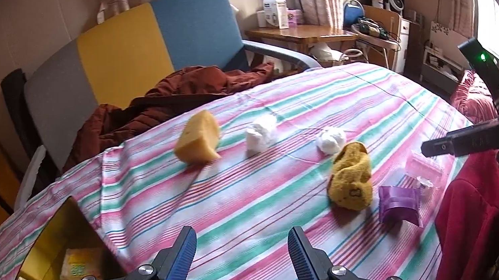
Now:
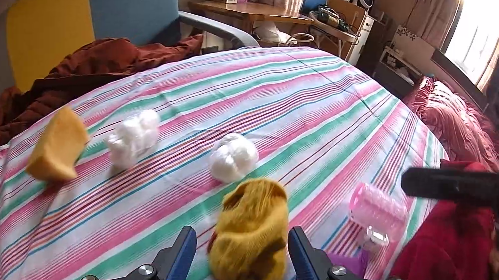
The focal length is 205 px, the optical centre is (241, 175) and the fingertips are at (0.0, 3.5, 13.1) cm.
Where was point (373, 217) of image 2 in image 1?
[421, 171]
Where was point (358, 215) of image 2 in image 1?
[411, 171]
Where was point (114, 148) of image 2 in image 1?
[252, 137]
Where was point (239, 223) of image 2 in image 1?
[347, 163]
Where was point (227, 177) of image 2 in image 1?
[331, 149]
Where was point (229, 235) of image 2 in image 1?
[343, 169]
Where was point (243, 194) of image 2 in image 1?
[346, 150]
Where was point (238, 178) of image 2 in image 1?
[338, 149]
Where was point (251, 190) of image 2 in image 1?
[350, 147]
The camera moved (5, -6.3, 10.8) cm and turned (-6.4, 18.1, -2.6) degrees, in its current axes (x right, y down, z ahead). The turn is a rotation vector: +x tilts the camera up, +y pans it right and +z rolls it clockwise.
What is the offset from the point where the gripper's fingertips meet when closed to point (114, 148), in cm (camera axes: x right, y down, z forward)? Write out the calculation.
In image 1: (252, 137)
Lens distortion: too large to triangulate
Estimated depth ≈ 16.9 cm
Right of the camera ≈ -12.2 cm
Down from the camera ≈ -2.6 cm
Offset = (right, down, depth) - fingertips = (-12.2, -2.6, 16.9) - (0.0, 3.5, 13.1) = (-12.2, -6.1, 3.8) cm
Is that point where the fingertips would close? no
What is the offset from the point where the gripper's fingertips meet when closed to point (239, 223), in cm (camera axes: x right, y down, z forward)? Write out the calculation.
In image 1: (347, 163)
Lens distortion: large, but it mostly cancels out here
Corrected for the turn = (347, 163) rotated by (6.4, -18.1, 2.6) degrees = (276, 145)
Parallax in y = 145 - 223 = -78 px
Pixels from centre = 145 - 175 = -30 px
Depth = (focal length × move down - pixels from centre × move ahead) / parallax = (205 × (-6.3) - (-30) × 10.8) / (-78) = (-1291.5 - (-324)) / (-78) = -967.5 / (-78) = 12.4 cm
Right of the camera = (x - centre x) × depth / focal length = (239 - 241) × 12.4 / 205 = -0.1 cm
Down from the camera = (y - centre y) × depth / focal length = (223 - 175) × 12.4 / 205 = 2.9 cm
Offset = (right, down, depth) - fingertips = (-0.1, 2.9, 12.4) - (0.0, 3.5, 13.1) = (-0.1, -0.6, -0.7) cm
Is that point where the fingertips would close? yes
